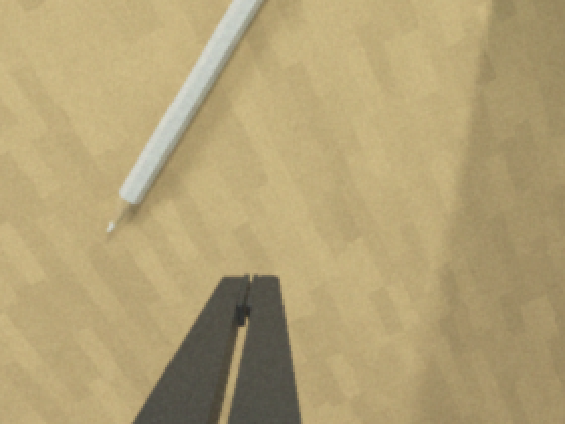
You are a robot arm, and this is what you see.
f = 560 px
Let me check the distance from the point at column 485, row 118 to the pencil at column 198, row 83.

14.5 cm

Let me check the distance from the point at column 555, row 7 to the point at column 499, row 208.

10.6 cm

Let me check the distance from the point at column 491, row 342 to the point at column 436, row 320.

4.2 cm

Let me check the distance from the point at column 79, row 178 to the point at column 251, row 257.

8.9 cm

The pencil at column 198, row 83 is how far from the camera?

25.3 cm

